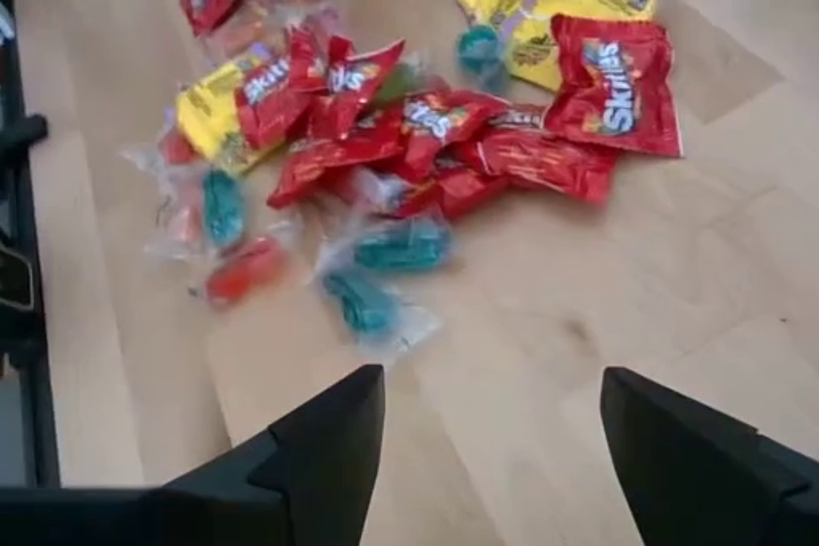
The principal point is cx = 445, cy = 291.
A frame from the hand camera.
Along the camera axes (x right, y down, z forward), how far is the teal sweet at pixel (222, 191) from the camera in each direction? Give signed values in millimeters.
(-131, -60, 302)
